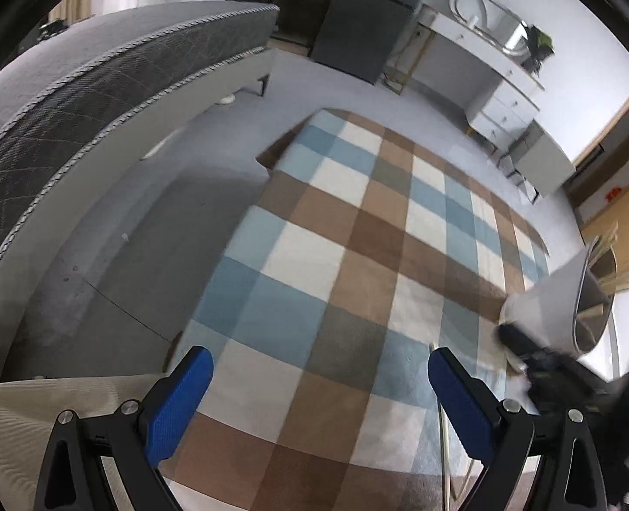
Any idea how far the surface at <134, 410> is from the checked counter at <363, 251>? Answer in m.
0.24
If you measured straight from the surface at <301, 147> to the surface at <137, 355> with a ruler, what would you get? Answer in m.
0.50
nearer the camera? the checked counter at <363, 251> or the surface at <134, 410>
surface at <134, 410>
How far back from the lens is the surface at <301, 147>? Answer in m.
0.33
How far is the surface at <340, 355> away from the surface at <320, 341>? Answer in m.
0.02
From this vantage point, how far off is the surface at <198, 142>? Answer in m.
0.76
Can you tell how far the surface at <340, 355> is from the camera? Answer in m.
0.21
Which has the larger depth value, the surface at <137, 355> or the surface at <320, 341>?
surface at <137, 355>
